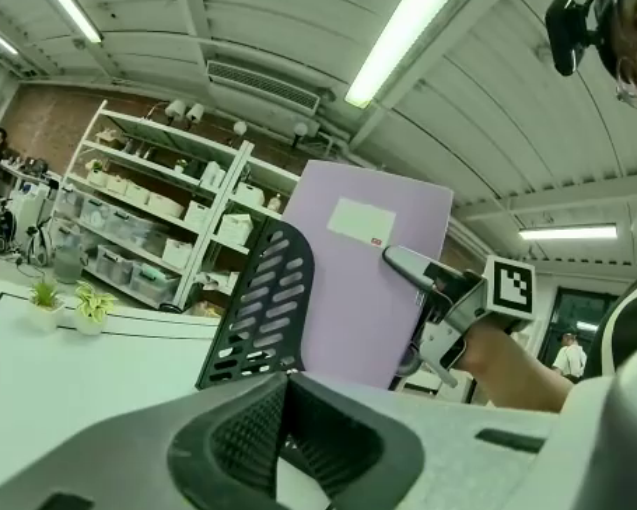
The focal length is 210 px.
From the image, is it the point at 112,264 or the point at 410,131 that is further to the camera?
the point at 410,131

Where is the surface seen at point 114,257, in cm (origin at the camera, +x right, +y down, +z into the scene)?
(-203.0, -1.3, 154.8)

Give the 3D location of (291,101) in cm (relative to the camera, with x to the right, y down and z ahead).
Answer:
(-23.6, -166.3, 202.7)

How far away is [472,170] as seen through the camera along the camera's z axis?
2338 mm

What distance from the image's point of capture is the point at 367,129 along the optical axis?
88.15 inches

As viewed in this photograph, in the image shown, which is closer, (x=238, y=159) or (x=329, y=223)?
(x=329, y=223)

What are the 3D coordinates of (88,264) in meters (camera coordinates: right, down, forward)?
(-2.440, 0.053, 1.496)

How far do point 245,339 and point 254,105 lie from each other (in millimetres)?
2783

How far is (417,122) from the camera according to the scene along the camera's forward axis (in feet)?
6.80

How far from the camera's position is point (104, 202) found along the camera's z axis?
5.029ft

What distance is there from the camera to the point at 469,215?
2.94 m

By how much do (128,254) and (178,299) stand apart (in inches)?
31.02

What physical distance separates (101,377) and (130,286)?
2157mm

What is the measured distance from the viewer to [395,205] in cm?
30.8

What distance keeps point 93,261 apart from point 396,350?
110.77 inches

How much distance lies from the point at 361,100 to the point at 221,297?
8.257 ft

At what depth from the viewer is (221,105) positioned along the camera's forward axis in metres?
2.32

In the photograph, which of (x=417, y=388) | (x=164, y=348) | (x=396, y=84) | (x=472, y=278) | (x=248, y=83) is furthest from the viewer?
(x=417, y=388)

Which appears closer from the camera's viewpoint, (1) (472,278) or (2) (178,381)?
(1) (472,278)

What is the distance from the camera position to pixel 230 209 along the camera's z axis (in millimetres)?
2333

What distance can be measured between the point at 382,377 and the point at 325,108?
2867mm

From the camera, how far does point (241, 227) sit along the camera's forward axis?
6.440 ft

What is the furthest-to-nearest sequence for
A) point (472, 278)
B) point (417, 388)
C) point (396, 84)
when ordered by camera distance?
point (417, 388), point (396, 84), point (472, 278)
